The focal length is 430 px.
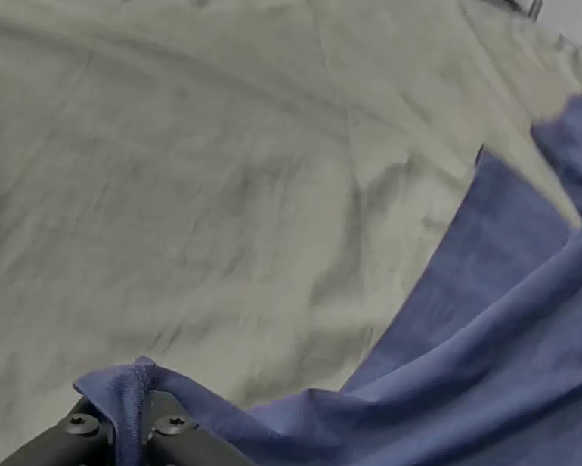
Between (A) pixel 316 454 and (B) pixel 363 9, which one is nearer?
(A) pixel 316 454

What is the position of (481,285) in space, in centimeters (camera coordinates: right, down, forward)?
(11.6, 3.1, 25.0)

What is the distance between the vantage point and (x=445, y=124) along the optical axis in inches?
14.26

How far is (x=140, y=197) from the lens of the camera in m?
0.219

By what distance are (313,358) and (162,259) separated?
0.276ft

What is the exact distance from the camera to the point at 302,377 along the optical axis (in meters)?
0.183

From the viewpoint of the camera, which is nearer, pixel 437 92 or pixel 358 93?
pixel 358 93

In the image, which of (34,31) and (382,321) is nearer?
(382,321)

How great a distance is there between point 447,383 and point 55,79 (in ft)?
1.024

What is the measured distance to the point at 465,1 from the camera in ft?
2.448

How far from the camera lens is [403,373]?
0.600 ft

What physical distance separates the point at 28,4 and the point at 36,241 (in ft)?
1.067

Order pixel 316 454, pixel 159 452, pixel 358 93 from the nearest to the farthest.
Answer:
pixel 159 452
pixel 316 454
pixel 358 93

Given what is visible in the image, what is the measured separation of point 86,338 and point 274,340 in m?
0.082

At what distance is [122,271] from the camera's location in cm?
18.8

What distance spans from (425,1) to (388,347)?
639 mm

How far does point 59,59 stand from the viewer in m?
0.285

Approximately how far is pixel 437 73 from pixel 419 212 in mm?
234

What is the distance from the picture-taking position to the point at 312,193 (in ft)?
0.841

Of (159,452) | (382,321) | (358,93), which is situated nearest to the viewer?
(159,452)

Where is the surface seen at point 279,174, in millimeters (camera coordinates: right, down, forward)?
(-6, -35, 259)

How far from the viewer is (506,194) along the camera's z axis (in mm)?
310

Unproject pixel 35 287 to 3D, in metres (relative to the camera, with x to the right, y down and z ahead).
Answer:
(-0.112, 0.026, 0.167)
